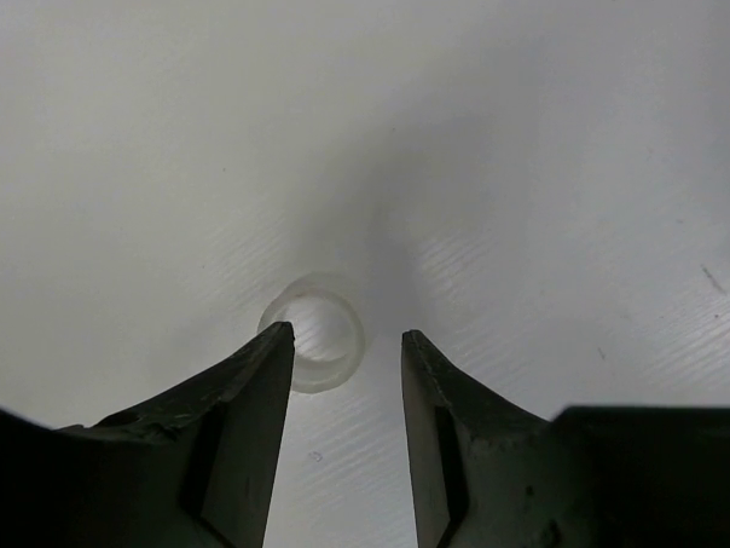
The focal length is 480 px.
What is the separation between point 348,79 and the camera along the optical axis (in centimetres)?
23.0

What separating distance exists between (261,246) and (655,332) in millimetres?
201

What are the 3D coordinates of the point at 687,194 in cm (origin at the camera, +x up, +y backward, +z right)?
(3.9, -22.9, 15.6)

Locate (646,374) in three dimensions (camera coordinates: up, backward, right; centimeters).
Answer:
(-5.1, -23.6, 14.2)

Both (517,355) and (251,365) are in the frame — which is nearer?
(251,365)

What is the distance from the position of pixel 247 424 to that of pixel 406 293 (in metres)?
0.148

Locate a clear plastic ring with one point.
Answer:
(316,351)

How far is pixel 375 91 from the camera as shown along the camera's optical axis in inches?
9.05

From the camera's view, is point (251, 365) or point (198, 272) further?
point (198, 272)

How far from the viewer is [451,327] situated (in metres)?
0.238

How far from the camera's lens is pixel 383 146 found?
23.2 centimetres

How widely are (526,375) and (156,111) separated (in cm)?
22.6

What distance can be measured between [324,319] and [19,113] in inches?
7.24

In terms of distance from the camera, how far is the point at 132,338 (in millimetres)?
243

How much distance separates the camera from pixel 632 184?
229mm

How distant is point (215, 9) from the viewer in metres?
0.229

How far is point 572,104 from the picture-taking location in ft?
0.746
